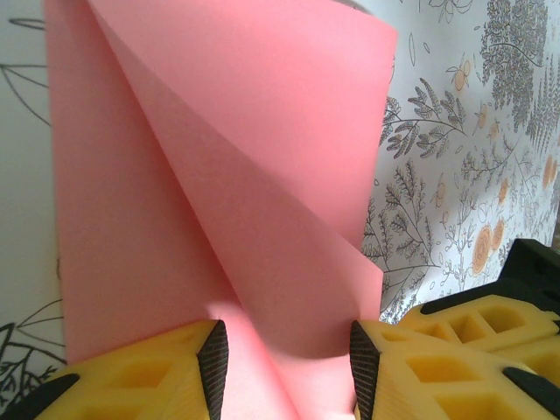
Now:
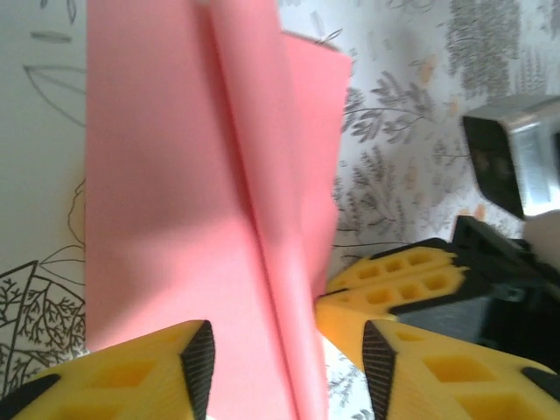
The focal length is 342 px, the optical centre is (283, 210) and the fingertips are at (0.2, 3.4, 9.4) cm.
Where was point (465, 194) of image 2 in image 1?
[488, 210]
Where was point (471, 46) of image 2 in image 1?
[503, 52]
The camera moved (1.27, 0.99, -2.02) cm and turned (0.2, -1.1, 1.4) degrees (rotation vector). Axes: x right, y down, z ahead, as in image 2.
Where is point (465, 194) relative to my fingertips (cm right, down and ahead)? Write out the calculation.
In image 1: (488, 210)
Lens distortion: small
With the camera's turn undone = (488, 210) rotated by (-0.2, 1.1, -1.4) degrees = (497, 206)
Shift in x = 497 - 465 = 32 px
Pixels from centre = 497 - 283 = 214 px
Depth = (focal length · move right - pixels from centre · move ahead) / shift = (342 · 1.27 - 214 · (-2.02)) / 32 = (434.34 - (-432.28)) / 32 = 866.62 / 32 = 27.1 cm
Right of the camera ≈ 14.6 cm
Down from the camera ≈ -1.3 cm
Offset = (right, down, depth) - fingertips = (14.6, -1.3, 27.1) - (0.2, 3.4, 9.4) = (14.4, -4.7, 17.7) cm
Between the fingers? no
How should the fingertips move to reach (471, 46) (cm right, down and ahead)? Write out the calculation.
In image 1: (503, 52)
Lens distortion: small
With the camera's turn undone = (503, 52) rotated by (-0.2, 1.1, -1.4) degrees = (508, 46)
Shift in x = 508 - 471 = 37 px
Pixels from centre = 508 - 283 = 225 px
Depth = (focal length · move right - pixels from centre · move ahead) / shift = (342 · 1.27 - 225 · (-2.02)) / 37 = (434.34 - (-454.5)) / 37 = 888.84 / 37 = 24.0 cm
Right of the camera ≈ 13.4 cm
Down from the camera ≈ -11.7 cm
Offset = (right, down, depth) - fingertips = (13.4, -11.7, 24.0) - (0.2, 3.4, 9.4) = (13.2, -15.1, 14.6) cm
Between the fingers? no
